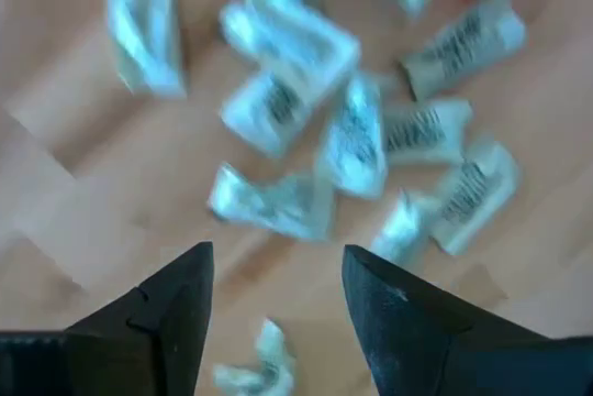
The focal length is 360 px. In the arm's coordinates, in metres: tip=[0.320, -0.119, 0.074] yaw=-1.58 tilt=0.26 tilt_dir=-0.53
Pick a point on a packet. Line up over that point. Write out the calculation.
Packet: pixel (483, 37)
Going straight down, the gripper lands at: (251, 221)
Gap right in the picture ≈ 0.117 m
Gap up in the picture ≈ 0.091 m
Picture right, in the arm's axes = (cos(yaw), sin(yaw)) = (cos(-1.58), sin(-1.58)) = (-0.009, -1.000)
Picture up, in the arm's axes = (-sin(yaw), cos(yaw)) = (1.000, -0.009)
Move = gap right × picture right + gap up × picture up = 0.117 × (-0.009, -1.000) + 0.091 × (1.000, -0.009) = (0.090, -0.118) m
Target = tip + move = (0.320, -0.119) + (0.090, -0.118) = (0.410, -0.237) m
Length of the move = √(0.090² + (-0.118)²) = 0.148 m
Lined up already (within 0.02 m)? 0.148 ≥ 0.02, so no
